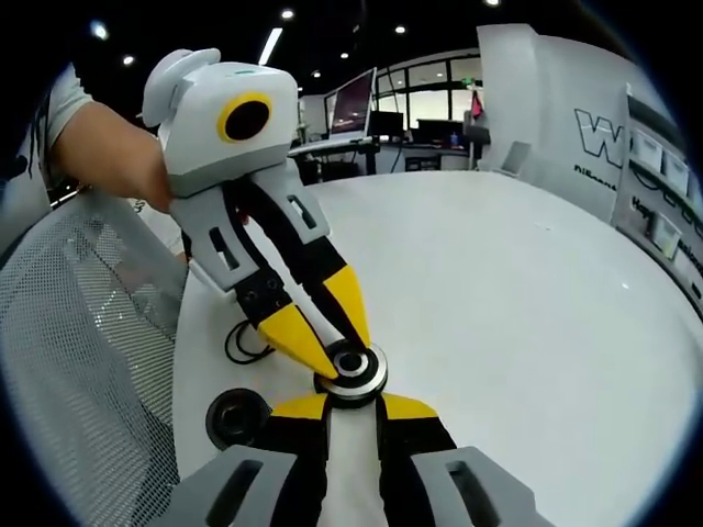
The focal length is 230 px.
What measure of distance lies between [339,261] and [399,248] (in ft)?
0.514

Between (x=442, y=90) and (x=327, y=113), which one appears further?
(x=327, y=113)

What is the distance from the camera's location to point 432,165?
1.865 m

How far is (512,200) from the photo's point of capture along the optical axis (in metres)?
0.487

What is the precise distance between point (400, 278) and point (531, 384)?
0.509 ft

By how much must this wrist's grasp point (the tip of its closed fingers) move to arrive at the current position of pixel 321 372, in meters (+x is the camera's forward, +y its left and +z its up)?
(-0.011, 0.021, 0.013)

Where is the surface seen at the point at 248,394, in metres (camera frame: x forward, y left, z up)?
(0.112, 0.060, -0.065)

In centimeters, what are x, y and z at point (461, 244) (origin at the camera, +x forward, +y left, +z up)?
(28.1, -14.2, 4.8)

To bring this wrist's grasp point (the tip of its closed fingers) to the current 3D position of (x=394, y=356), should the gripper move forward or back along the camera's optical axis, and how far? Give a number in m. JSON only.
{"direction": "forward", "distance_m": 0.028}

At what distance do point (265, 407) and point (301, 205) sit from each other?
119mm

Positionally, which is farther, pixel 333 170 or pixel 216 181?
pixel 333 170

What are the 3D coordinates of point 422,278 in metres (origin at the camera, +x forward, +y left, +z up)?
(0.225, -0.068, 0.002)

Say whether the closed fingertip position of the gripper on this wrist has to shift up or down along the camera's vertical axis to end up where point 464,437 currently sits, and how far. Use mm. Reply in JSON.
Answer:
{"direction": "down", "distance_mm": 28}

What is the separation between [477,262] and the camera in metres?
0.244

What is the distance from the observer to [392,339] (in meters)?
0.165

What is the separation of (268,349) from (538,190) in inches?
41.79

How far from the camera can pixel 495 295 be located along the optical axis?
0.197 meters

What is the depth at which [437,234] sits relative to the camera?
1.004 feet

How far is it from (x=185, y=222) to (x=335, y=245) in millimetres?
206

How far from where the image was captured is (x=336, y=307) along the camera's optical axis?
0.129 metres

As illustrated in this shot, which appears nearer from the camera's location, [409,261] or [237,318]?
[237,318]

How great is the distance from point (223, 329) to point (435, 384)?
0.566 ft

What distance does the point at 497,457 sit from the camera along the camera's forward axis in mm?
85

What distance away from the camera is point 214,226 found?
9.9 centimetres

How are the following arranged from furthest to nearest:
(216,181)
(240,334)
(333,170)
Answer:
(333,170), (240,334), (216,181)

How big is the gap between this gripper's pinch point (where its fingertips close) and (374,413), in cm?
1.8

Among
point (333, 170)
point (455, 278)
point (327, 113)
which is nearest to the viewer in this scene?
point (455, 278)
